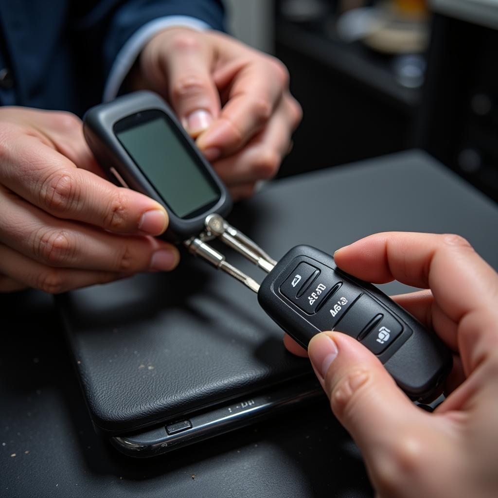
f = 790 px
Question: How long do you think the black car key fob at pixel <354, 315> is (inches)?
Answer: Roughly 2.9 in.

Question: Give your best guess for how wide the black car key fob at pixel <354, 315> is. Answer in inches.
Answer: Roughly 1.3 in.

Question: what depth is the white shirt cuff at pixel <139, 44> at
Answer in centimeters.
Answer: Roughly 45.7 cm.

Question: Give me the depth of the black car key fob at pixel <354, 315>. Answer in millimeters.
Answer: Roughly 282 mm.

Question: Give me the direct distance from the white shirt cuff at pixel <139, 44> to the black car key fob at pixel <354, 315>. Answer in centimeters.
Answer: Roughly 24.7 cm.

